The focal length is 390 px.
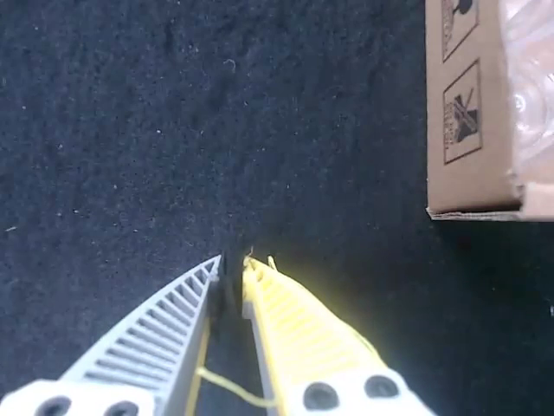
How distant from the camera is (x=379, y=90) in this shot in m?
0.14

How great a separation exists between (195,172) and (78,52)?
2.51 inches

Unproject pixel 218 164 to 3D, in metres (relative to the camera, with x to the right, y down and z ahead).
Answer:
(-0.018, -0.014, 0.145)

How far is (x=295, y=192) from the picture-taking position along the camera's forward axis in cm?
14.4

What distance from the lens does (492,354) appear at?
13.9 cm

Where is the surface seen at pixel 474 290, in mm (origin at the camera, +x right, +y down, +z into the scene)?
(73, 31, 140)

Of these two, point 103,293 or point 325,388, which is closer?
point 325,388

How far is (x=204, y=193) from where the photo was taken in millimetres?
145

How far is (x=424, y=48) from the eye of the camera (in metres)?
0.15

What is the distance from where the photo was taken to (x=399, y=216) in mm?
142

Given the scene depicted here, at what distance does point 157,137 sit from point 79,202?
0.04 meters

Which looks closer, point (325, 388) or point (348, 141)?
point (325, 388)

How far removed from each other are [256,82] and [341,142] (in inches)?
1.50

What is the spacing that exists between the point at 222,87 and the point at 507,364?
0.14m

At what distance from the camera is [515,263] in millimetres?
140

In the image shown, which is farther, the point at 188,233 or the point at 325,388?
the point at 188,233

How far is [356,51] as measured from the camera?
0.15 m

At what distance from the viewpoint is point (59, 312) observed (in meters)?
0.14

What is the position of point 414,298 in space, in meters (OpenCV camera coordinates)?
(0.052, 0.034, 0.141)

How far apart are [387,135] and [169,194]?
83 millimetres

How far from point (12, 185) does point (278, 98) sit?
0.10 m
